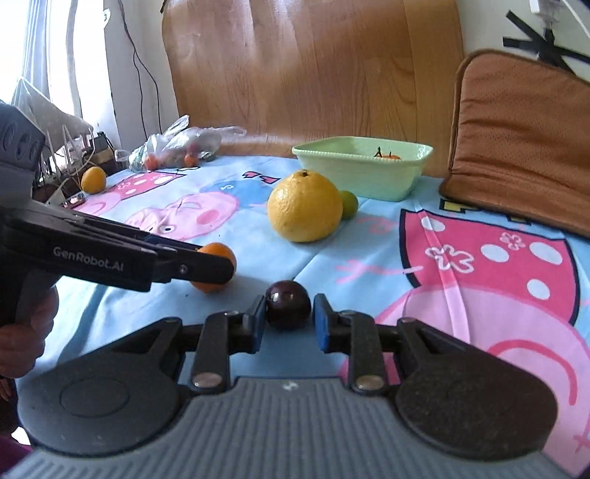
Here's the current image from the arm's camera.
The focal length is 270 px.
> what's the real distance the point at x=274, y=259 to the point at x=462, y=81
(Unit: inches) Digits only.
15.6
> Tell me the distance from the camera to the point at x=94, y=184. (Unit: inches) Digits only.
19.0
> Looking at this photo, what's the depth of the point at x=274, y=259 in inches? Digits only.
8.7
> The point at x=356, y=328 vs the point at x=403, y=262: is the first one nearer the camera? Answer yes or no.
Yes.
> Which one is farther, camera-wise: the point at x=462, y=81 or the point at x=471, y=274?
point at x=462, y=81
